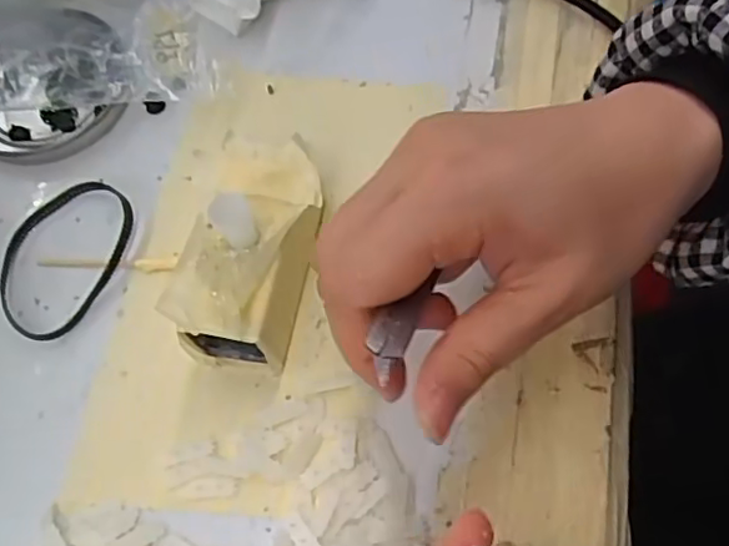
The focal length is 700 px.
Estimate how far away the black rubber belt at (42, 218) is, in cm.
28.4
